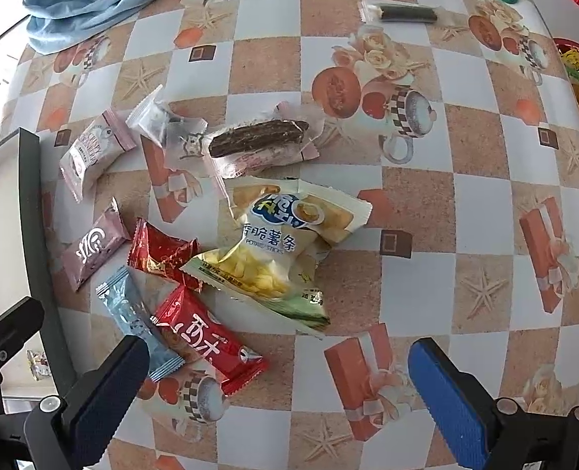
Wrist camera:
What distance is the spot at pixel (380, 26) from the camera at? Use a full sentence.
The range from the camera to the spot at pixel (380, 26) is 24.5 cm.
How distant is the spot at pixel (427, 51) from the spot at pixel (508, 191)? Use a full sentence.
The real-world distance between the spot at pixel (508, 191) and the spot at pixel (427, 51) is approximately 14.8 cm.
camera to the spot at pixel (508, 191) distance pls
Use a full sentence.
In this image, the depth of the spot at pixel (508, 191) is roughly 22.2 cm.
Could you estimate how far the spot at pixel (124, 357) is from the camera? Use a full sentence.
The spot at pixel (124, 357) sits 8.5 cm from the camera.
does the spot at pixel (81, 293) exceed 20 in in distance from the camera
No
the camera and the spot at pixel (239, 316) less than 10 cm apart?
No
